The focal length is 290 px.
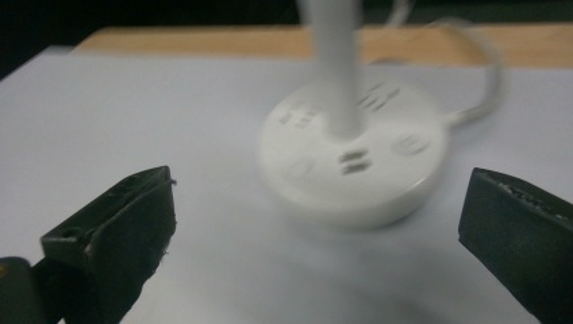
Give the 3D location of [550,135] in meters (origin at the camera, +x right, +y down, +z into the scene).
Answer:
(0.166, -0.016, 0.183)

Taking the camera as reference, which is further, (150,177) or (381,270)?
(381,270)

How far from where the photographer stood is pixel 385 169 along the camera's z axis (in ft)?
0.523

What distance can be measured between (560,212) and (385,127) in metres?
0.118

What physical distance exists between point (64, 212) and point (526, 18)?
1728 millimetres

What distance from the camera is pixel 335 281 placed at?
15.8cm

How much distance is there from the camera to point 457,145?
0.194 meters

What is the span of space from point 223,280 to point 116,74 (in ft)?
1.061

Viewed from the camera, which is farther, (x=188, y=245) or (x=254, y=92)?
(x=254, y=92)

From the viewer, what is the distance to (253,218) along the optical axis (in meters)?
0.194

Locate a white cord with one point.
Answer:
(495, 92)

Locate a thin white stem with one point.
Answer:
(335, 66)

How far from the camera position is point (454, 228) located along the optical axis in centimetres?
16.1

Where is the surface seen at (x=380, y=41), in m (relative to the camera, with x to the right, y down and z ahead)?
(0.105, -0.134, 0.324)

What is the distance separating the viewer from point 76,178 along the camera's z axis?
26.1 centimetres

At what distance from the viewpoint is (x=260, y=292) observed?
0.535 ft

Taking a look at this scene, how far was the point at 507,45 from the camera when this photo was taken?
271 mm

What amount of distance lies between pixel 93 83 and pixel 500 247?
44.0cm

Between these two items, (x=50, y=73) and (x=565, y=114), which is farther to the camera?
(x=50, y=73)
